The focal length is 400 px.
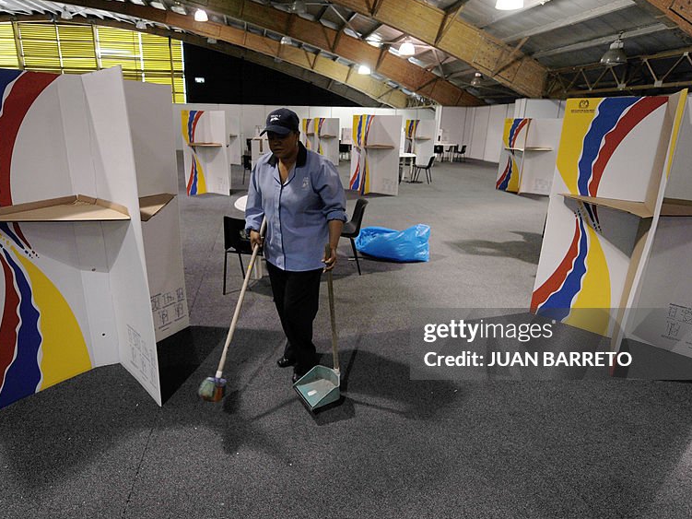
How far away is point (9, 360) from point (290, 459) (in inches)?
64.3

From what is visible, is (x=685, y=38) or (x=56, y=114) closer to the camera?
(x=56, y=114)

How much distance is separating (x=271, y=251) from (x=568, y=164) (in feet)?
8.06

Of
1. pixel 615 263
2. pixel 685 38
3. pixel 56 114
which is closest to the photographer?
pixel 56 114

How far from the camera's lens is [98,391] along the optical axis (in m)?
2.34

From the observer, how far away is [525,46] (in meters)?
10.7

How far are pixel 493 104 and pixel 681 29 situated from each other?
10.7 meters

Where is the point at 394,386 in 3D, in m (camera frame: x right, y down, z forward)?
(0.29, 0.79, 2.60)

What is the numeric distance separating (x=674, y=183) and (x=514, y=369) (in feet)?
5.43

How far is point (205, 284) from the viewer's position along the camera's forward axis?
13.1ft

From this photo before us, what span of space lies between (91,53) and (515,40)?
16679mm

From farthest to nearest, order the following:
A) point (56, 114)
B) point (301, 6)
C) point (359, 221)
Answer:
point (301, 6) > point (359, 221) > point (56, 114)

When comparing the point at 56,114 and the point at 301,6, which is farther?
the point at 301,6

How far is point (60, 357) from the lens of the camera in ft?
7.66

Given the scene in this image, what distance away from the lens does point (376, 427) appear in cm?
223

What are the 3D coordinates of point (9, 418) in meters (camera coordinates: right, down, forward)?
(-1.82, 0.86, 2.09)

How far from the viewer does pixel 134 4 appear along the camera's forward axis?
13.0 m

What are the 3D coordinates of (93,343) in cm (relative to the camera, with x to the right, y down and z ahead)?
(-161, 53, 248)

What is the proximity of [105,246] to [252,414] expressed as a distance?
50.5 inches

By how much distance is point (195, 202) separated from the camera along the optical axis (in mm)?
7838

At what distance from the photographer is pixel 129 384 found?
7.93 ft

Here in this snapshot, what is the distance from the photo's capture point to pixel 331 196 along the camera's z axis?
2.16 metres
